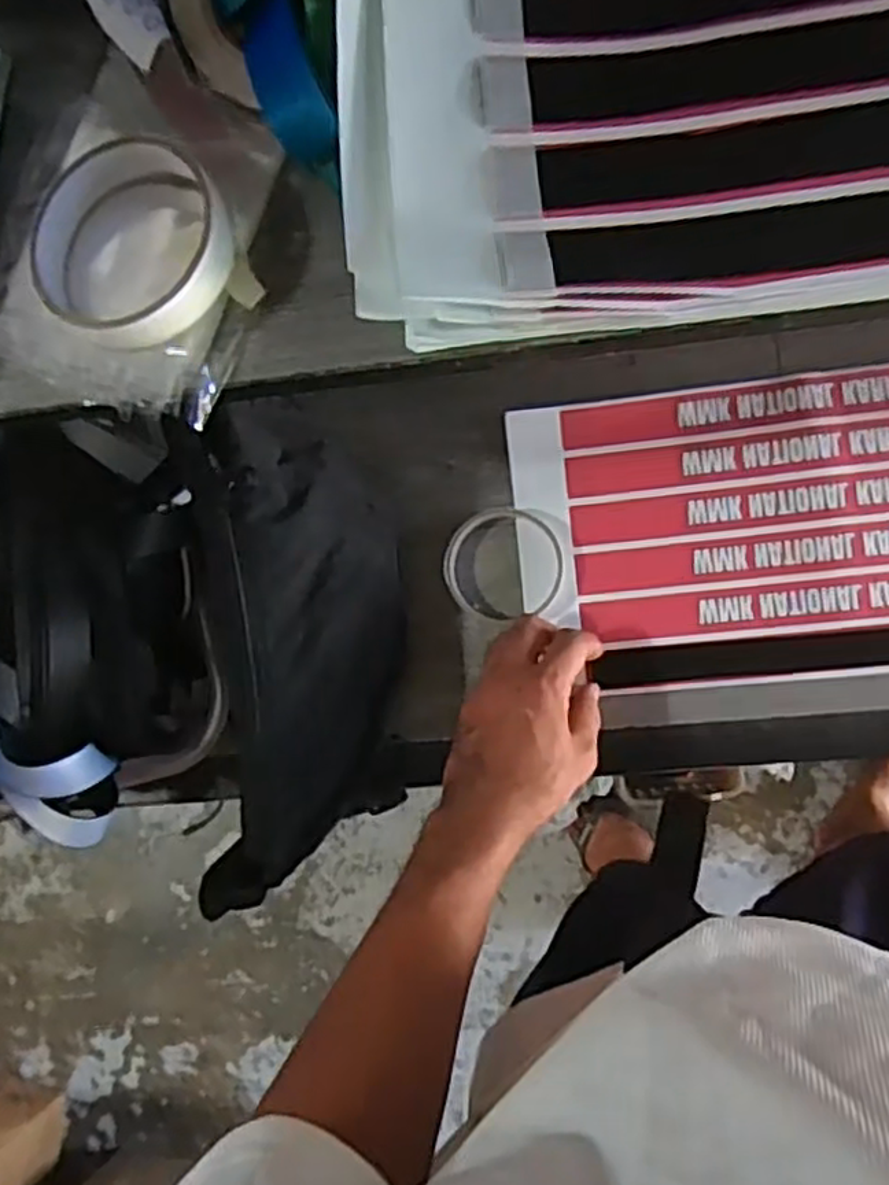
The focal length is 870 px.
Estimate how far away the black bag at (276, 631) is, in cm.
57.8
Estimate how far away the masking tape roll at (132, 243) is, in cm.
35.5
